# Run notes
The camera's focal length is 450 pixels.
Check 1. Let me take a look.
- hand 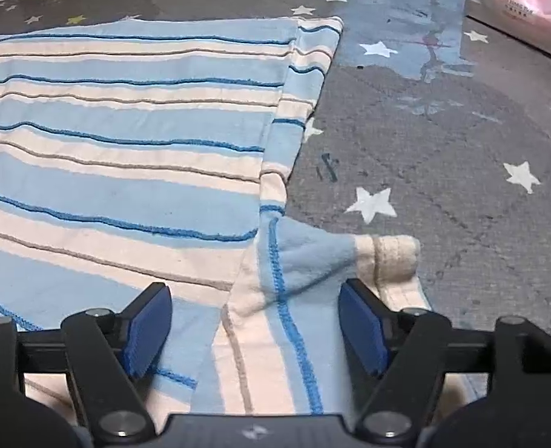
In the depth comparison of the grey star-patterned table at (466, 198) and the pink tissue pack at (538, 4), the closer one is the grey star-patterned table.
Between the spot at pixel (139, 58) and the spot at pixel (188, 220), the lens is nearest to the spot at pixel (188, 220).
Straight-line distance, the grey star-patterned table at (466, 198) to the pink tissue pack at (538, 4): 22 centimetres.
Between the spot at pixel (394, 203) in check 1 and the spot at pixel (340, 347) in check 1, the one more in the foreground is the spot at pixel (340, 347) in check 1.
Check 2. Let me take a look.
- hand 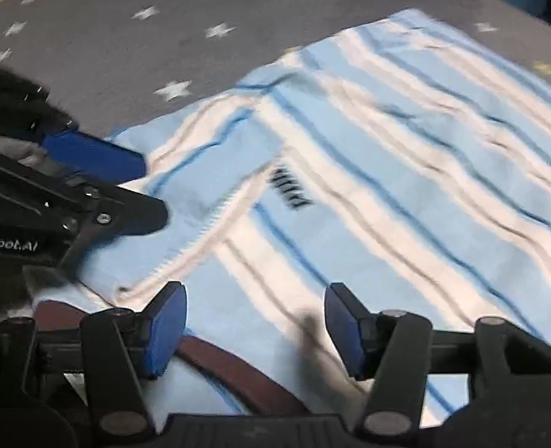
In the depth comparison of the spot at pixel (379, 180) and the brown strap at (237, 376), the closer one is the brown strap at (237, 376).
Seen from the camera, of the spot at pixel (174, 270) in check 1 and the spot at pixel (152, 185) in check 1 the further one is the spot at pixel (152, 185) in check 1.
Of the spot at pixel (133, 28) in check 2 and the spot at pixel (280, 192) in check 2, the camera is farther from the spot at pixel (133, 28) in check 2.
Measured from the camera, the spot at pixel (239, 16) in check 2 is 38 centimetres away.
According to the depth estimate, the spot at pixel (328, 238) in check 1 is 16 centimetres from the camera.
